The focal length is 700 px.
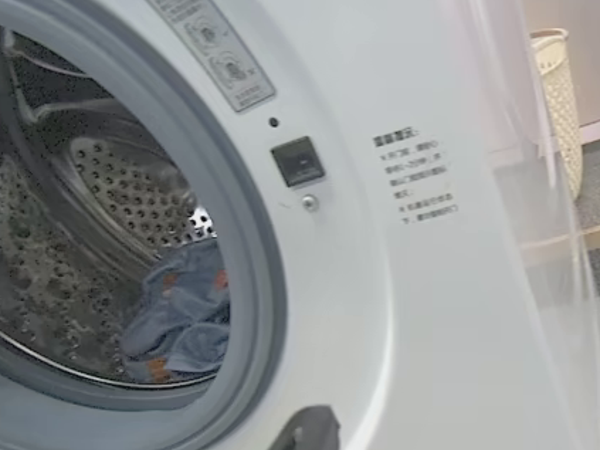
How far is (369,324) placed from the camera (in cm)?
41.8

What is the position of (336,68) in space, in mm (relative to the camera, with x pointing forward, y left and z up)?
(344, -18, 71)

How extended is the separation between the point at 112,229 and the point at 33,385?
0.34m

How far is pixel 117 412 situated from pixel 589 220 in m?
0.73

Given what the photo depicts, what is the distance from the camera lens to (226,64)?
381 mm

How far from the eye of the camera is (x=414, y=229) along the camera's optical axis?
1.200 feet

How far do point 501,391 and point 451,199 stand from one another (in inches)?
4.86

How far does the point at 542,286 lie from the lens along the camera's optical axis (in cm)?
40.3

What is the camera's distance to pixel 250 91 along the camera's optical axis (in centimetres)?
38.3

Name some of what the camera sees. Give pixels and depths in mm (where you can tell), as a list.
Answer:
- wicker bin (556, 98)
- machine (478, 383): 394 mm

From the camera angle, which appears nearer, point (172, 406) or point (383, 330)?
point (383, 330)

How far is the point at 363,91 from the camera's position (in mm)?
344

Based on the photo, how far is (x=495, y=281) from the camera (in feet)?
1.20

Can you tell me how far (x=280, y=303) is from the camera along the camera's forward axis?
43.7cm

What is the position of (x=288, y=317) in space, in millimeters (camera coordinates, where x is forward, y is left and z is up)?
(439, 7, -57)

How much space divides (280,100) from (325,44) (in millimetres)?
49

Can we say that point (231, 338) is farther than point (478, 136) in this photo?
Yes

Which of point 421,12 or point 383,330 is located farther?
point 383,330
